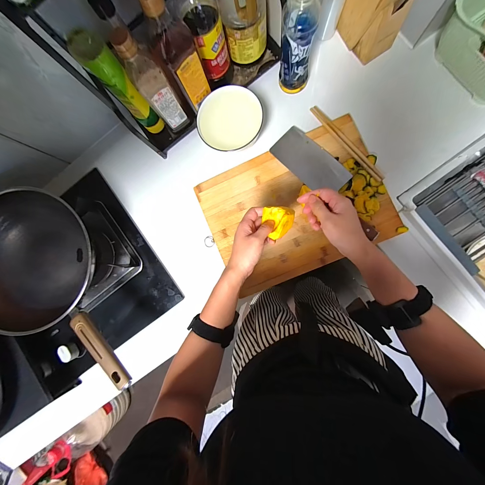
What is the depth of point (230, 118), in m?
0.501
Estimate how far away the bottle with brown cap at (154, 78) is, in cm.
44.8
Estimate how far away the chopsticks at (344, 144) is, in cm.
51.5
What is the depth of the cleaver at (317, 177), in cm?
50.9
